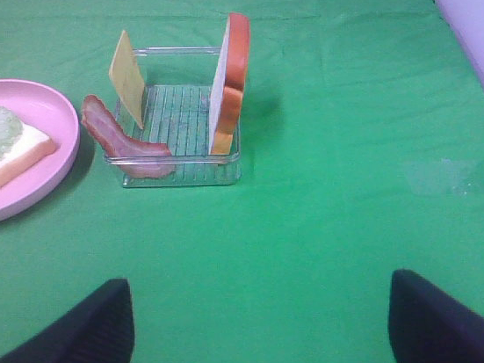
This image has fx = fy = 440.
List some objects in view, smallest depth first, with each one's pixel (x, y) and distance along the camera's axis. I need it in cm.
1. white bread slice: [227, 90], 41.1 cm
2. metal wire dish rack: [178, 80], 57.9 cm

